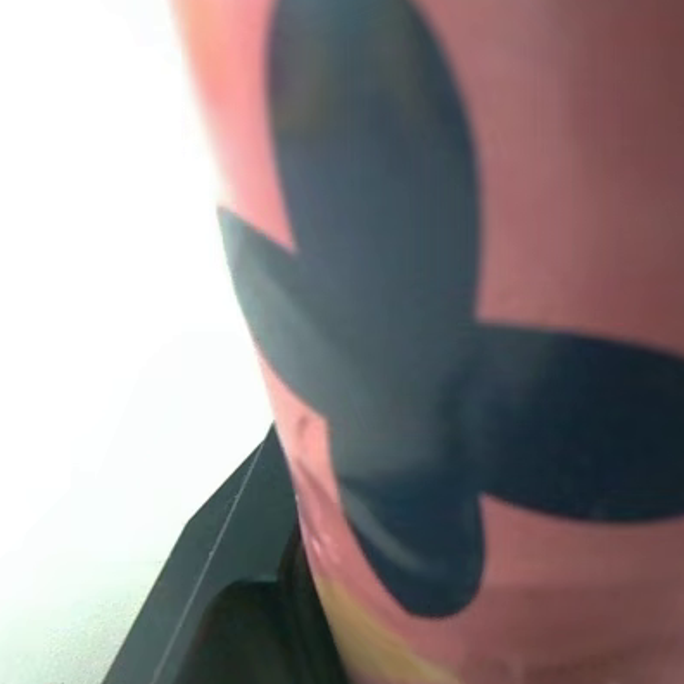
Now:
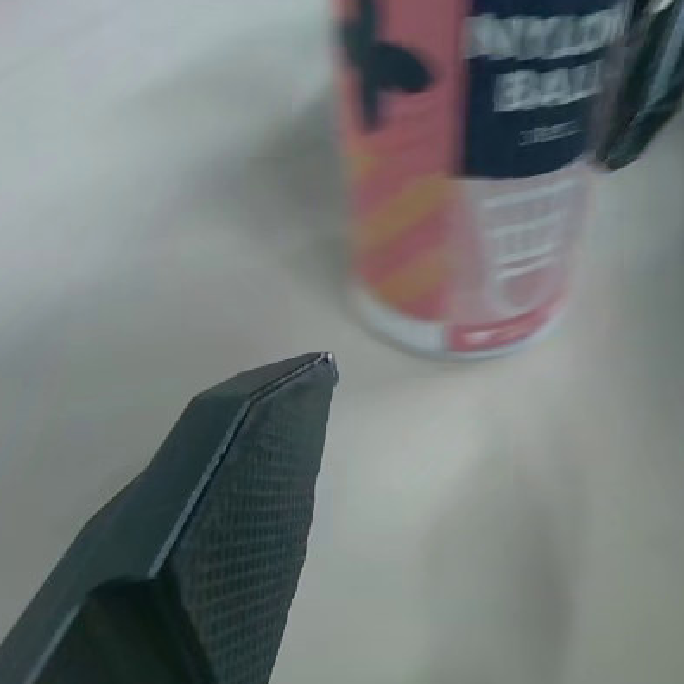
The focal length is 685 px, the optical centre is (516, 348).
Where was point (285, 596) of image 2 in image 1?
on the gripper
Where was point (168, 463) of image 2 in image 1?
on the gripper
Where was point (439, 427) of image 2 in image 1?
out of view
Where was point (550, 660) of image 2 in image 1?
out of view
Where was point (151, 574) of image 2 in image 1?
on the gripper
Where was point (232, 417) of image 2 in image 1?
on the gripper
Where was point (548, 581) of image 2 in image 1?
out of view
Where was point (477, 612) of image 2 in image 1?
out of view
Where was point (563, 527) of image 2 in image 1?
out of view
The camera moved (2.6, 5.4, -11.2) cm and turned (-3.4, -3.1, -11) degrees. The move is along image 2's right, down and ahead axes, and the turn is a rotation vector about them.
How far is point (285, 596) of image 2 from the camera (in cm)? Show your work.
Match in image 1: it moves with the camera, so can't triangulate
Depth ≈ 7.7 cm
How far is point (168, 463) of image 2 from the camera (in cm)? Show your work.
Match in image 1: it moves with the camera, so can't triangulate
Depth ≈ 6.6 cm
